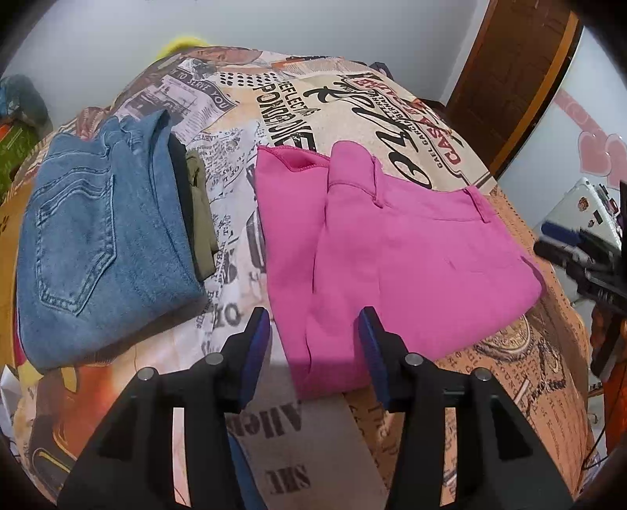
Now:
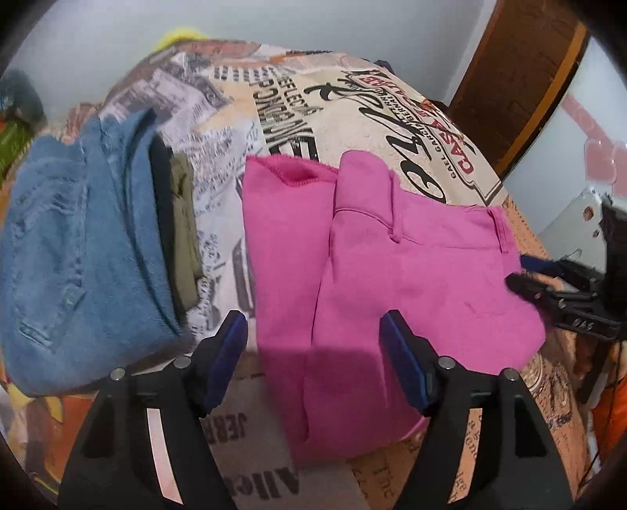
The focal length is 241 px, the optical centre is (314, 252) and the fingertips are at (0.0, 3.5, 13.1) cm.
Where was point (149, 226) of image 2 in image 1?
[173, 206]
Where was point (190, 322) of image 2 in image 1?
[207, 288]
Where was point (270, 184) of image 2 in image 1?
[276, 169]
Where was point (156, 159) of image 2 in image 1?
[174, 153]
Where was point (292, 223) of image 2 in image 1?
[296, 199]
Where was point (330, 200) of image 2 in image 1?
[325, 181]
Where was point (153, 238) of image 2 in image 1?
[177, 216]
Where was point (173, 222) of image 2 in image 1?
[191, 206]
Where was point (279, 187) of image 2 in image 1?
[284, 172]
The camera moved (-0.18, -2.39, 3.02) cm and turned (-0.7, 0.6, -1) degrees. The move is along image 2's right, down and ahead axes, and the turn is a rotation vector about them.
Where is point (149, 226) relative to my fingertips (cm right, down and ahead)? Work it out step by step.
Match in image 1: (173, 206)
Lens distortion: too large to triangulate
Estimated depth: about 13.9 cm
Right of the camera: about -11.5 cm
Down from the camera: about -1.8 cm
From the fingertips = (right, down, depth) - fingertips = (-11.5, -1.8, 13.9) - (0.0, 3.5, 13.1) = (-11.5, -5.3, 0.8) cm
Between the fingers? no
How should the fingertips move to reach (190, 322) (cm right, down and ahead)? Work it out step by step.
Match in image 1: (207, 288)
Lens distortion: too large to triangulate
Estimated depth: about 14.9 cm
Right of the camera: about -8.7 cm
Down from the camera: about 4.9 cm
From the fingertips = (right, down, depth) - fingertips = (-8.7, 4.9, 14.9) - (0.0, 3.5, 13.1) = (-8.7, 1.4, 1.8) cm
Between the fingers? no
